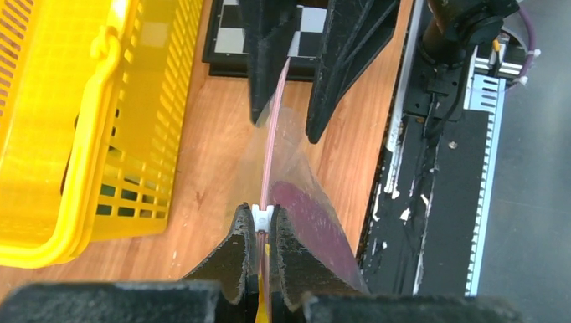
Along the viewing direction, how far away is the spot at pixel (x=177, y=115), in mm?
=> The spot at pixel (x=177, y=115) has a depth from the camera of 434 mm.
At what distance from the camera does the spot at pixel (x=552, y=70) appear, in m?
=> The spot at pixel (x=552, y=70) is at a depth of 0.471 m.
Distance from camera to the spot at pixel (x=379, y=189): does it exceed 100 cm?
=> no
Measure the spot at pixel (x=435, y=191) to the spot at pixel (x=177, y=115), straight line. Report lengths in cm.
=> The direct distance between the spot at pixel (x=435, y=191) and the spot at pixel (x=177, y=115) works out to 32.3 cm.
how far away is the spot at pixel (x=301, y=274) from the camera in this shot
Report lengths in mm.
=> Along the camera's viewing axis, the spot at pixel (x=301, y=274) is 80 mm out.
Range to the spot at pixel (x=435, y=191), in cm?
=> The spot at pixel (x=435, y=191) is at a depth of 43.8 cm.
